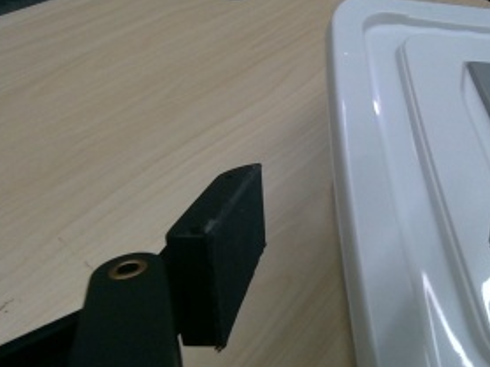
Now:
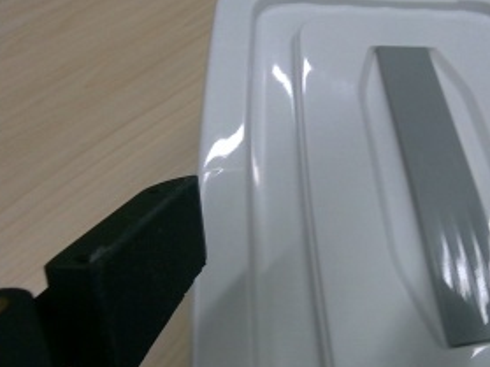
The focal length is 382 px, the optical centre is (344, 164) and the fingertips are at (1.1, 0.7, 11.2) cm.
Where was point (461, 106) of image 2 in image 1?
out of view
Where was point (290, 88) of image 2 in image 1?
[401, 91]
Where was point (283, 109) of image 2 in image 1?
[398, 105]
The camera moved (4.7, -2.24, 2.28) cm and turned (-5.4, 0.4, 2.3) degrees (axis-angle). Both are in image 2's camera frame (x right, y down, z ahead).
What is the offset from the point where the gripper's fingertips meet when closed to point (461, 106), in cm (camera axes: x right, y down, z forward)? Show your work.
Same point in image 1: out of view, so can't triangulate
Estimated depth ≈ 16.6 cm
Right of the camera = (x − centre x) × depth / focal length = (461 − 344) × 16.6 / 382 = 5.1 cm
Down from the camera = (y − centre y) × depth / focal length = (106 − 164) × 16.6 / 382 = -2.5 cm
From the fingertips = (right, down, depth) − fingertips = (5.1, -2.5, 16.6) − (1.1, 0.7, 11.2) = (4.0, -3.2, 5.4) cm
Between the fingers? no
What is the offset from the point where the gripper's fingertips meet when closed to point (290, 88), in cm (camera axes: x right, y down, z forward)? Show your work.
Same point in image 1: (401, 91)
Lens distortion: small
With the camera's turn undone = (401, 91) rotated by (5.4, -0.4, -2.3) degrees = (396, 51)
Parallax in x = 396 − 290 = 106 px
Pixels from centre = 396 − 344 = 52 px
Depth = (focal length × move right − pixels from centre × move ahead) / parallax = (382 × 4.7 − 52 × 2.28) / 106 = (1795.4 − 118.56) / 106 = 1676.84 / 106 = 15.8 cm
Right of the camera = (x − centre x) × depth / focal length = (290 − 344) × 15.8 / 382 = -2.2 cm
Down from the camera = (y − centre y) × depth / focal length = (88 − 164) × 15.8 / 382 = -3.1 cm
From the fingertips = (right, down, depth) − fingertips = (-2.2, -3.1, 15.8) − (1.1, 0.7, 11.2) = (-3.3, -3.8, 4.6) cm
Between the fingers? no
